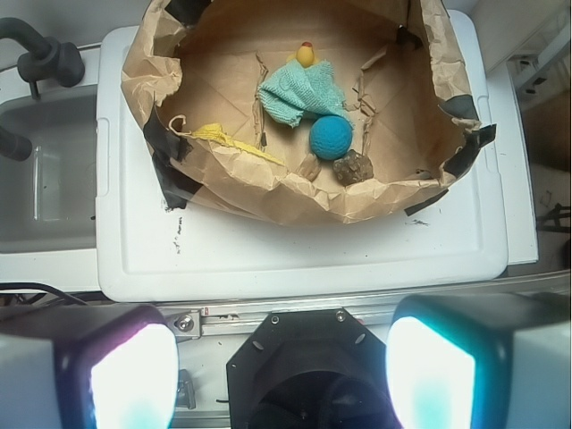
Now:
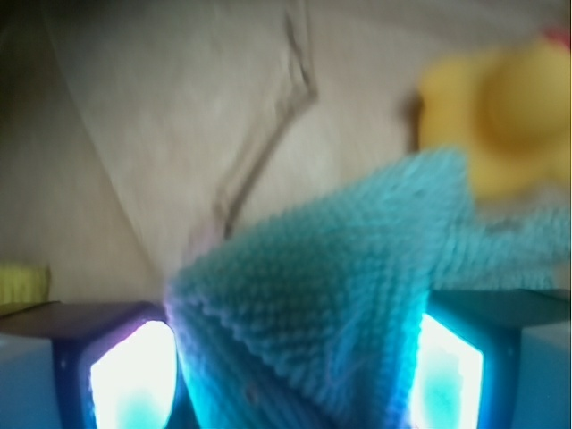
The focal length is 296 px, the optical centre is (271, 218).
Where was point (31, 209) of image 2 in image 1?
[209, 115]
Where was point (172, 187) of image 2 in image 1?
[243, 99]
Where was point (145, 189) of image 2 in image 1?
[237, 101]
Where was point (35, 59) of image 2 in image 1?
[195, 80]
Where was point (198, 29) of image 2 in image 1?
[237, 64]
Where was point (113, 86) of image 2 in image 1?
[221, 82]
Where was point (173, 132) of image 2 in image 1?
[240, 87]
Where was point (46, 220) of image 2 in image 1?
[214, 116]
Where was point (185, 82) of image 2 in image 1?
[238, 76]
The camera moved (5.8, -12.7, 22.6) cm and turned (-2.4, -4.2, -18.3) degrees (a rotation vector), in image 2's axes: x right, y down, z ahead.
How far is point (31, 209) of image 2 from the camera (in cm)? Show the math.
Same point in image 1: (209, 115)
Lens distortion: too large to triangulate
Depth by eye ≈ 7.1 cm
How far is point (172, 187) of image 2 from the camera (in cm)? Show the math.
Same point in image 1: (243, 99)
Lens distortion: small
With the camera's turn undone = (243, 99) rotated by (2.4, 4.2, 18.3) degrees = (306, 85)
Disparity in x = 306 - 172 = 134 px
Pixels from centre = 306 - 271 = 35 px
Depth = (focal length * move right - pixels from centre * move ahead) / disparity = (296 * 5.8 - 35 * 22.6) / 134 = (1716.8 - 791) / 134 = 925.8 / 134 = 6.9 cm
